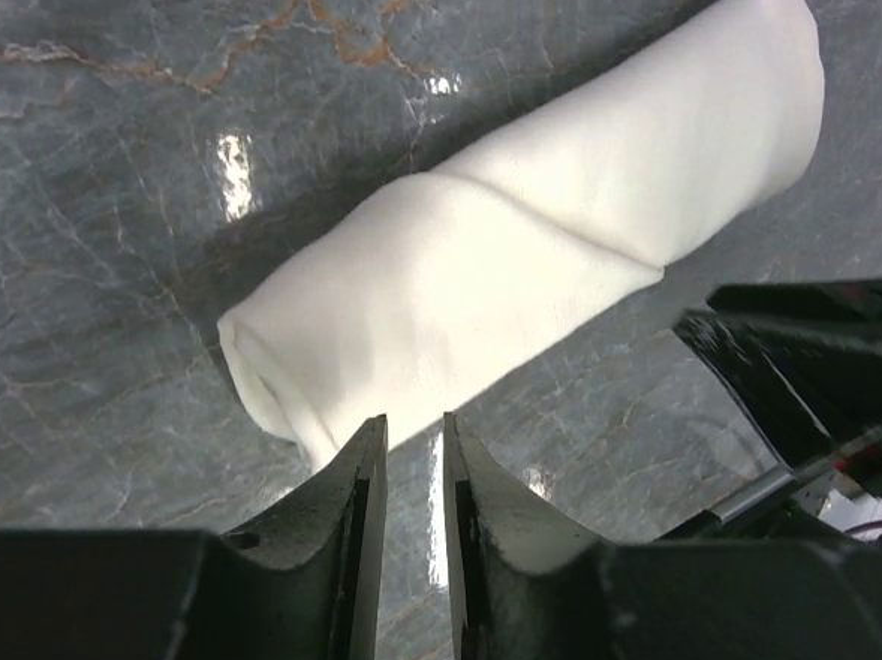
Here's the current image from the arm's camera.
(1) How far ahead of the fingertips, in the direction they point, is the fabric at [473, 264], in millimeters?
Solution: Looks like 61 mm.
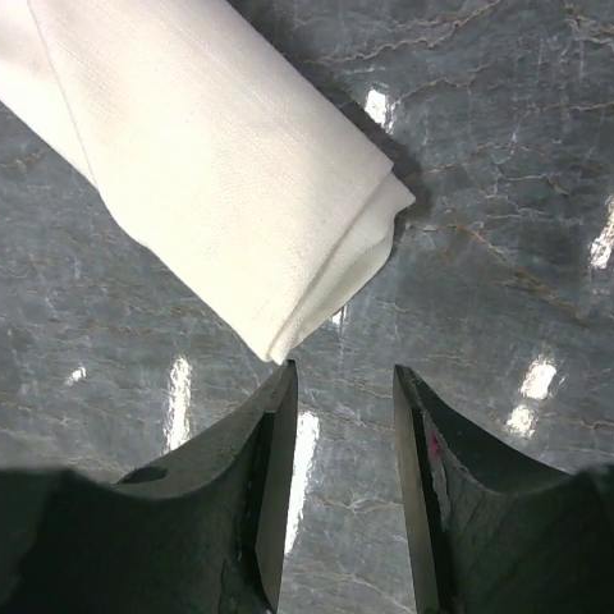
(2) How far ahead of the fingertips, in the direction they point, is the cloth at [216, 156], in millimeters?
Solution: Looks like 57 mm.
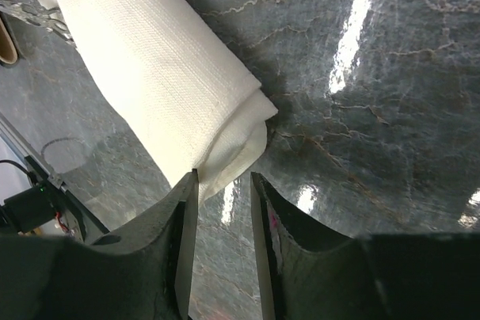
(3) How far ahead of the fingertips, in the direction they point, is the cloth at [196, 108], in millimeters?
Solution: Looks like 14 mm.
